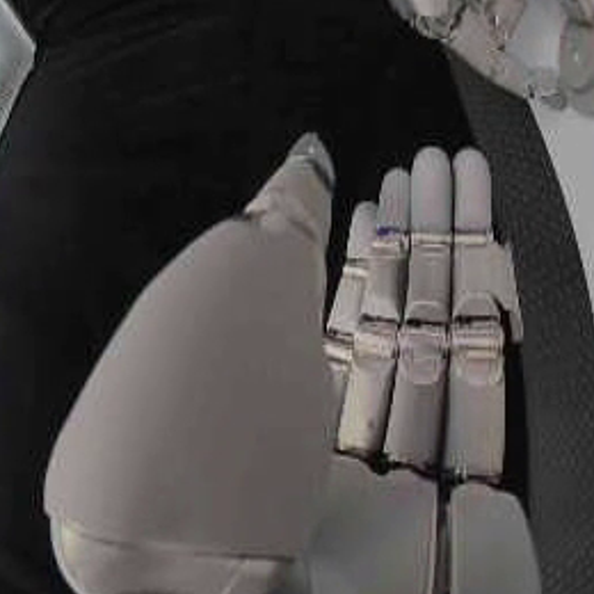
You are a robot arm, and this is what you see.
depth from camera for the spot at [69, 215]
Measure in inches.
34
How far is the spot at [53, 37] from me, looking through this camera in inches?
47
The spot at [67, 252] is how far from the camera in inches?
32
